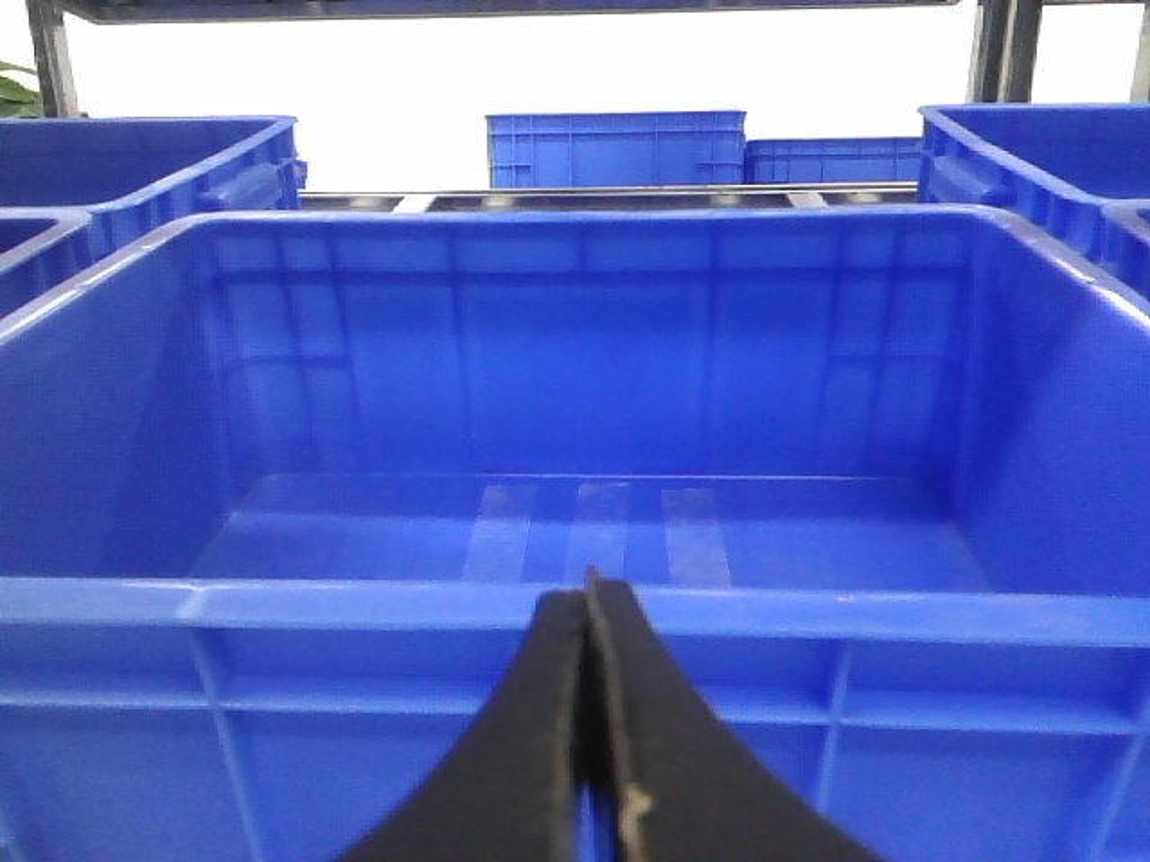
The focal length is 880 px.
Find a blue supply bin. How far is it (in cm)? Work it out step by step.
Position in the image: (685, 148)
Edge pixels: (490, 152), (743, 147)
Size in pixels = √((743 − 490)² + (152 − 147)²) = 253 px
Real size ≈ 42.0 cm
Depth = focal length × real size ÷ size in pixels = 880 × 42.0 ÷ 253 = 146.1 cm
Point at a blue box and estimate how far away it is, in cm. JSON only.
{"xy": [820, 160], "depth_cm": 179.4}
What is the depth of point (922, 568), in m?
0.45
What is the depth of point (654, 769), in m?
0.07
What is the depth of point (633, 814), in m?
0.07
